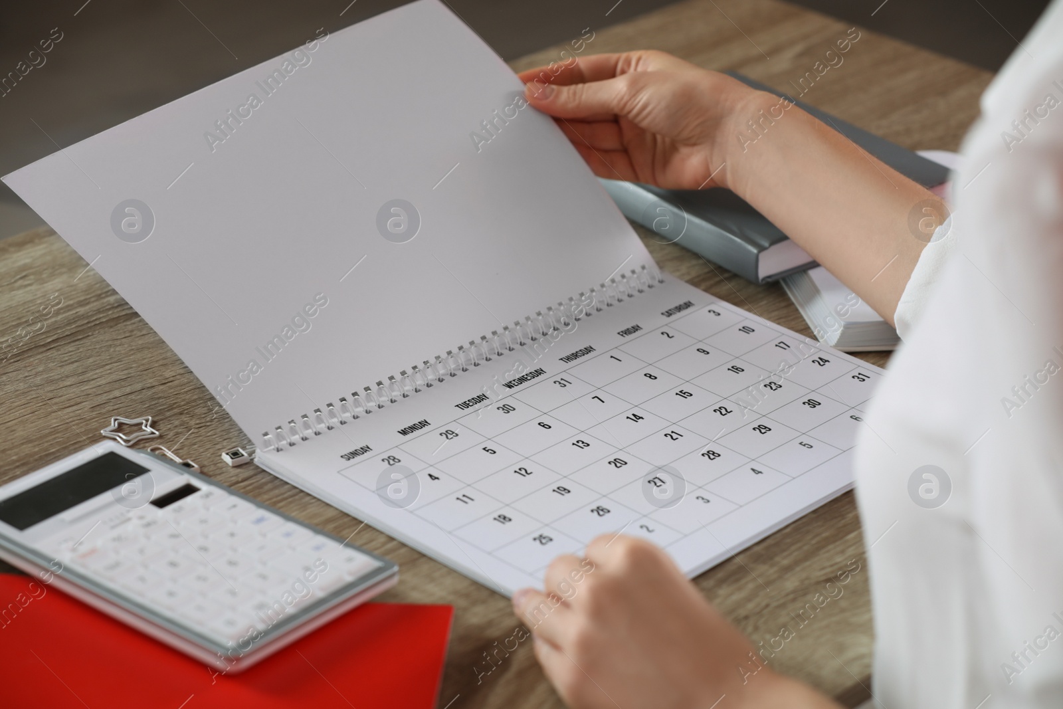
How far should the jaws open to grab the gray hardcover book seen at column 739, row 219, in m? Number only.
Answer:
0.117
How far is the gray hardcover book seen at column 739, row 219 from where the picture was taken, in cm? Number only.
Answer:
86.1
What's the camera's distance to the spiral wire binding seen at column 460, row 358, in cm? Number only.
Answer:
77.4
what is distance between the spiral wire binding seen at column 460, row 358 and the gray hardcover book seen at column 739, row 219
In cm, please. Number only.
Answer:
18.8
